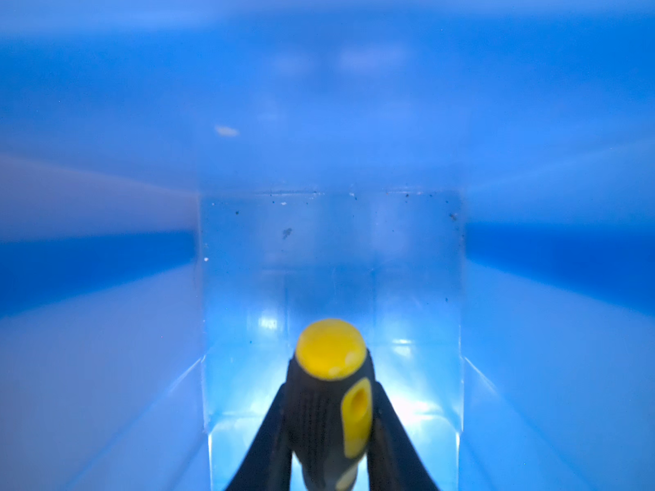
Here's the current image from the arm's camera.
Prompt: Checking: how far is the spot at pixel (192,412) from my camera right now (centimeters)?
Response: 13.2cm

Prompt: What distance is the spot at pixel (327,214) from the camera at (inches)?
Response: 5.3in

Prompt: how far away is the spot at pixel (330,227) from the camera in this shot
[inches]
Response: 5.3in

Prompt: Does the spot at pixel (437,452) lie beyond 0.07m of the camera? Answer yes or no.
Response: yes

